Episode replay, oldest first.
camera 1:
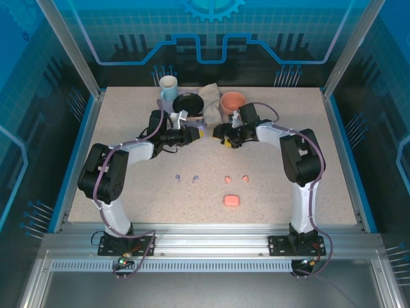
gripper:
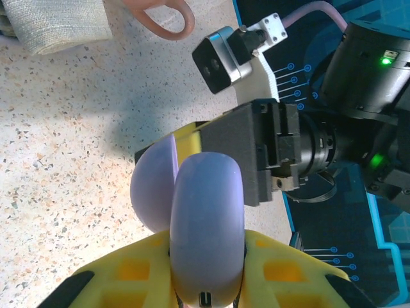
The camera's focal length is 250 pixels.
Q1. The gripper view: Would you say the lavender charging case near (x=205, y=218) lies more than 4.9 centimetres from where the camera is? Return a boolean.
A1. True

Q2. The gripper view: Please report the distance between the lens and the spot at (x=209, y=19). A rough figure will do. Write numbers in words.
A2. Forty-seven centimetres

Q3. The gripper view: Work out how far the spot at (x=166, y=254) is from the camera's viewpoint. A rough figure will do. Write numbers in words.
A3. Seven centimetres

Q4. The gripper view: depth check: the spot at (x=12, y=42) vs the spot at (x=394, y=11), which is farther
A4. The spot at (x=394, y=11)

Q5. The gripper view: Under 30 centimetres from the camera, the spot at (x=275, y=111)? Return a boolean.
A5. True

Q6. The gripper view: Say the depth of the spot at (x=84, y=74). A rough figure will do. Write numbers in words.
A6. Twenty-one centimetres

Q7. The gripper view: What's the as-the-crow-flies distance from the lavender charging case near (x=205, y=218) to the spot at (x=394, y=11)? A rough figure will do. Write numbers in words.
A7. Seventy-two centimetres

